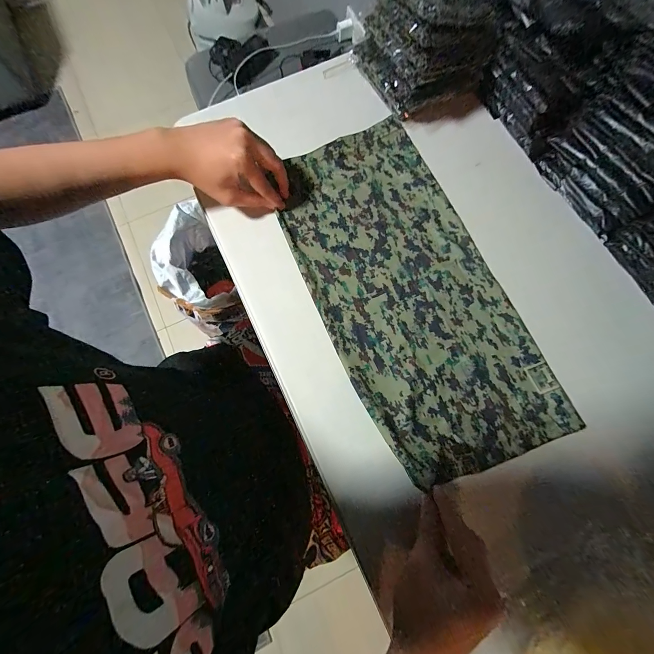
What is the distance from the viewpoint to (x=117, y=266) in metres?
1.181

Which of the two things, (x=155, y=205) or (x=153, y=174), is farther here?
(x=155, y=205)

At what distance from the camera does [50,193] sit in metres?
0.335

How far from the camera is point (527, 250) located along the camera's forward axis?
50.1 cm

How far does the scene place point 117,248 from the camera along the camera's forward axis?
3.968 ft

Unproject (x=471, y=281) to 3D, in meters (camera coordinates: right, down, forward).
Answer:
(0.189, -0.060, 0.400)

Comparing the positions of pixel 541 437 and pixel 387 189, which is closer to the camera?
pixel 541 437

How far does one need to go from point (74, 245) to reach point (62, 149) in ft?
3.722

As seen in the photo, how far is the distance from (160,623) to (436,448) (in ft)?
0.875

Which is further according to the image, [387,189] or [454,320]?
[387,189]

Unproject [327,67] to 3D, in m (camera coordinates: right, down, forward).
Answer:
(0.002, -0.412, 0.484)

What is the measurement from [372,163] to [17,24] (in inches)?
99.92

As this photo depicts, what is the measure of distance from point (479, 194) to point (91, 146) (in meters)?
0.528

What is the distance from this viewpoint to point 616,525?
0.324 meters

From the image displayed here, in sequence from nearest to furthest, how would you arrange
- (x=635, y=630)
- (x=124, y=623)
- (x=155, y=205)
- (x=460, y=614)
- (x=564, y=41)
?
(x=124, y=623), (x=460, y=614), (x=635, y=630), (x=564, y=41), (x=155, y=205)

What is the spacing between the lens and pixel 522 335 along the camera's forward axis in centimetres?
37.9

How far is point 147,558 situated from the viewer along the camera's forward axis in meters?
0.208

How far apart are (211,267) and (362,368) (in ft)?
2.439

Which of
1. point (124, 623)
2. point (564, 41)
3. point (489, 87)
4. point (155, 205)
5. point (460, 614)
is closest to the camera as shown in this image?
point (124, 623)

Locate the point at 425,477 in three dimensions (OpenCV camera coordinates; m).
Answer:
(0.100, 0.152, 0.309)

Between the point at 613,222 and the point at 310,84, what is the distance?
479 mm

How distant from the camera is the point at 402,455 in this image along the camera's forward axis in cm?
32.0

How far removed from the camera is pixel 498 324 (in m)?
0.387
